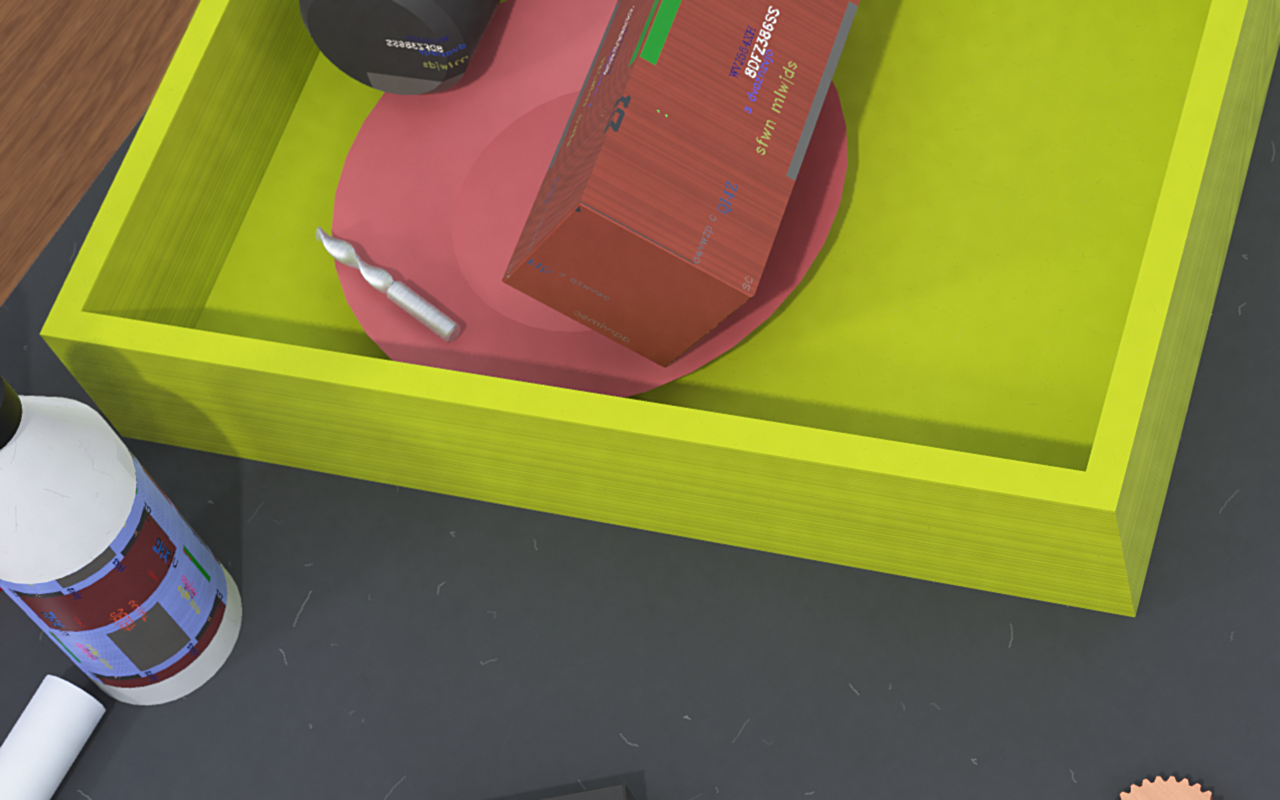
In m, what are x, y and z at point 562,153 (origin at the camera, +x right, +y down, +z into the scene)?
(-0.028, -0.089, 0.940)

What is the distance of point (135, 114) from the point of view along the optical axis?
205.4cm

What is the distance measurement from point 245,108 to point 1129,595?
1.348ft

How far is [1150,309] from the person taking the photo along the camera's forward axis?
2.793ft

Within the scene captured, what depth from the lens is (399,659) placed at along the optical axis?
0.940 meters

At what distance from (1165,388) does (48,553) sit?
373mm

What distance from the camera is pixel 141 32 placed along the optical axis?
82.65 inches

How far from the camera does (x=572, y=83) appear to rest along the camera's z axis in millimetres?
1048

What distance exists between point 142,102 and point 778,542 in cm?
125.7

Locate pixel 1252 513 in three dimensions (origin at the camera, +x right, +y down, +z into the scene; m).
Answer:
(0.208, 0.039, 0.888)

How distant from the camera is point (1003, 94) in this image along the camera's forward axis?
3.282ft

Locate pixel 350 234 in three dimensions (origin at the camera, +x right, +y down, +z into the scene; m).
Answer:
(-0.113, -0.064, 1.018)

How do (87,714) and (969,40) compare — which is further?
(969,40)

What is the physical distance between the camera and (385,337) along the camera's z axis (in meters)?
0.986

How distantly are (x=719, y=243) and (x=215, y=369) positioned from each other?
192 millimetres

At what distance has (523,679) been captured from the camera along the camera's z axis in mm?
923

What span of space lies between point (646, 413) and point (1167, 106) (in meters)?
0.248

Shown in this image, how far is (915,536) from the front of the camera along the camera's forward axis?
877 mm

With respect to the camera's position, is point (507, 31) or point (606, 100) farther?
point (507, 31)

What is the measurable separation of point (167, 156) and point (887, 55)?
28.2 cm

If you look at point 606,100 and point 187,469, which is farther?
point 187,469
